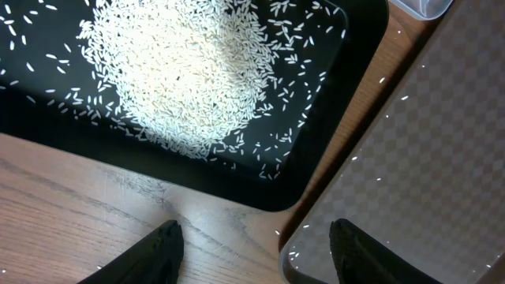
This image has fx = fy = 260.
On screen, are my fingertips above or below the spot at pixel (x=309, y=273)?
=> above
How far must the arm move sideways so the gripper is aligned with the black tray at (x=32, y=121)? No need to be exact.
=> left: 17 centimetres
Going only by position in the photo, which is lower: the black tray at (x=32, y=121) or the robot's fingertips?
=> the robot's fingertips
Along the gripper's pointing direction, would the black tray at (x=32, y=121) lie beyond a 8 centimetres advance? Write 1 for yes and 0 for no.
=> 1
